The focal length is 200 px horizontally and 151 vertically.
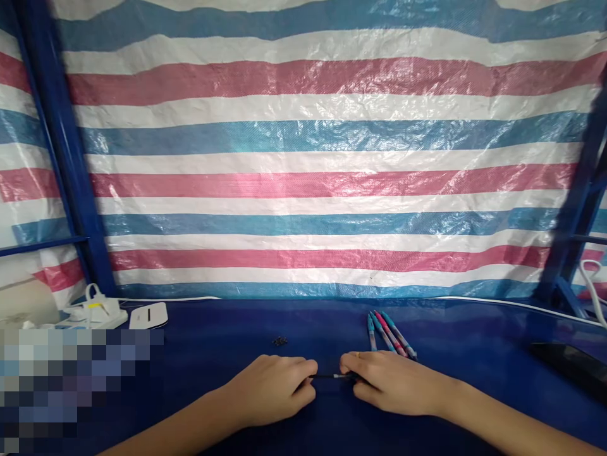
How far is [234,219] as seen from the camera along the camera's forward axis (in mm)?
536

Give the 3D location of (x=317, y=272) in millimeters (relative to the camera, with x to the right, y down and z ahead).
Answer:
(40, 167, 578)

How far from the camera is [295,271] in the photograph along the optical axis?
0.58m

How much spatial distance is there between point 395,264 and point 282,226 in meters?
0.33

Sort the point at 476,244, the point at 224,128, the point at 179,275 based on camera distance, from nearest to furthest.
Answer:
the point at 224,128
the point at 476,244
the point at 179,275

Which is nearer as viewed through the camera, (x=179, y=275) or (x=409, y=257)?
(x=409, y=257)

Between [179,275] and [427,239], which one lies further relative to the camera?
[179,275]

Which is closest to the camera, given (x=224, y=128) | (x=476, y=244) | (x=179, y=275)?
(x=224, y=128)

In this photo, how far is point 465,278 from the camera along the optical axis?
1.769 ft

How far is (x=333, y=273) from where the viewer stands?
57.7cm

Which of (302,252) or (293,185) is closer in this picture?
(293,185)

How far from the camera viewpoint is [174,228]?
0.56 m

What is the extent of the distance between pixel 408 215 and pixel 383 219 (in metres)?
0.07

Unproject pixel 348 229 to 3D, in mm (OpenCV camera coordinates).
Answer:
(119, 6, 528)

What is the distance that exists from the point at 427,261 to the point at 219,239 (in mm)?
556

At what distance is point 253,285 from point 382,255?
1.266ft

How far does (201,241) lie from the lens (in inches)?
22.19

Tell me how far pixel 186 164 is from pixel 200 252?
1.010ft

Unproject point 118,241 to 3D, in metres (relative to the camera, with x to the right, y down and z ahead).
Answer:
(-0.501, 0.048, 0.565)

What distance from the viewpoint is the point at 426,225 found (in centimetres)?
51.1

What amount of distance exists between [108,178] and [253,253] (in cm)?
43.6

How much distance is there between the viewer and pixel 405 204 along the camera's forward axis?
50.4 cm

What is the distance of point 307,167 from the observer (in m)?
0.45
